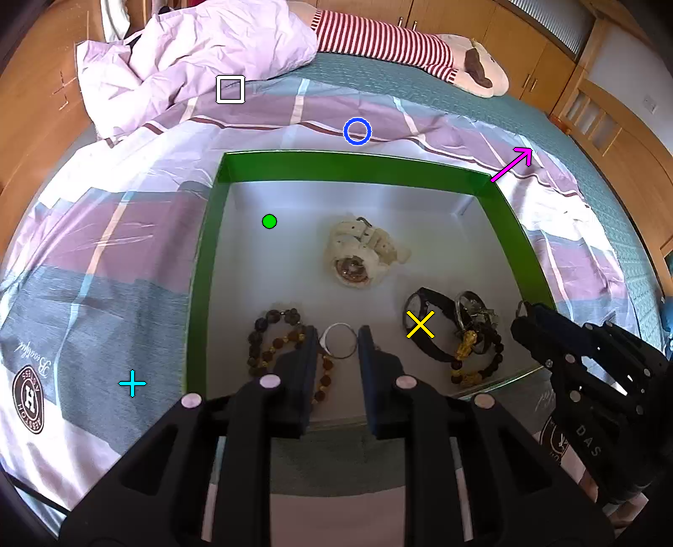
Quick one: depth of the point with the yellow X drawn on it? The point with the yellow X drawn on it sits about 7.3 inches away.
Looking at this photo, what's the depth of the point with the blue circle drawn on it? About 14.1 inches from the camera.
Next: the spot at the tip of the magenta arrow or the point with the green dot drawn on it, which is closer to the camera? That would be the point with the green dot drawn on it.
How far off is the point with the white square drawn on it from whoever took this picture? The depth is 14.4 inches.
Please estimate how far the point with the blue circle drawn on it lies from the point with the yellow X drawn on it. About 12.1 inches.
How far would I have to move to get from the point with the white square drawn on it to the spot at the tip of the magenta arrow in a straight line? roughly 27.8 inches
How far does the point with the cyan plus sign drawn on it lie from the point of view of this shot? Roughly 5.5 inches.
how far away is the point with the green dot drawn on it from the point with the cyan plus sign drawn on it Around 7.7 inches, point to point.
